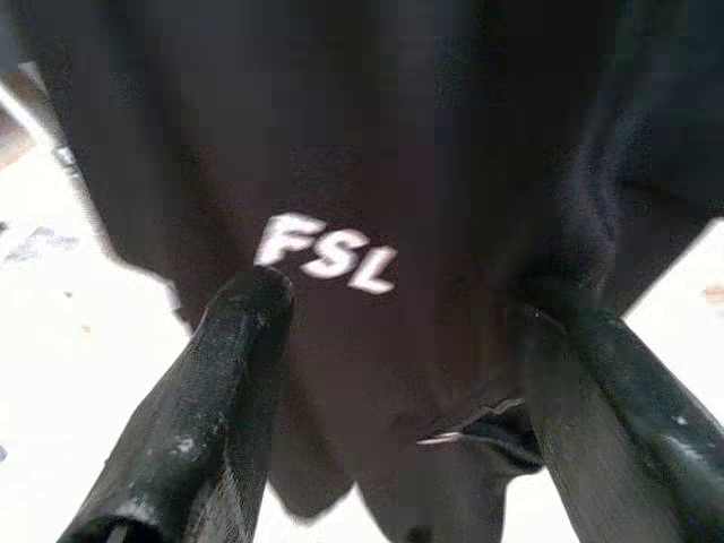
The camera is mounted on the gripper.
> Could you estimate how far the point at 83,519 is from the camera?
5.4 centimeters
> What's the z-distance of the point at 239,350 from the camera?
6.7 centimeters
> What is the depth value of the point at 49,275?
103.5 centimeters
> Which of the point at 66,371 and the point at 380,283 is at the greater distance from the camera?
The point at 66,371
> Find the distance between the point at 80,407 and the camera.
85.8 centimeters
